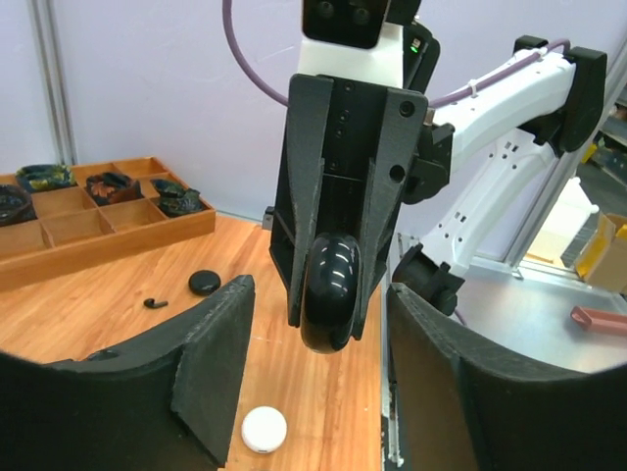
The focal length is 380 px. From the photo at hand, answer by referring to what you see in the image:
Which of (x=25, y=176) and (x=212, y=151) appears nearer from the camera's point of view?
(x=25, y=176)

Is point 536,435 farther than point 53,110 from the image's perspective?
No

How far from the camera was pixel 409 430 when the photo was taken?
0.105 m

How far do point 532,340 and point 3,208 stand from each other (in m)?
0.872

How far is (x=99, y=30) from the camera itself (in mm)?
718

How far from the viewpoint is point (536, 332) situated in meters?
0.673

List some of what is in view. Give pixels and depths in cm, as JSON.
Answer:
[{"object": "black puck", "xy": [205, 283], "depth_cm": 58.6}, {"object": "tray", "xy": [108, 240], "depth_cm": 58.6}]

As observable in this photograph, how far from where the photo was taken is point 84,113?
0.811 m

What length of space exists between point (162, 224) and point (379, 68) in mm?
533

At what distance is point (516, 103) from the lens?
0.385m

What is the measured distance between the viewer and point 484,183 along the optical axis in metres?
0.487

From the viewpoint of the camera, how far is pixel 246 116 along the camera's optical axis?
0.770 meters

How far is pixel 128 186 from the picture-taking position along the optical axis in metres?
0.676

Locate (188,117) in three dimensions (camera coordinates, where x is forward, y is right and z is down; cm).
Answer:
(78.7, -27.1, -25.1)

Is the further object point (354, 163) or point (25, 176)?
point (25, 176)

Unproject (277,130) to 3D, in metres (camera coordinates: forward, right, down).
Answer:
(0.778, -0.085, -0.219)

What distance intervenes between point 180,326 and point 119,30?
0.822 m

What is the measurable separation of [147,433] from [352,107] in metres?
0.178
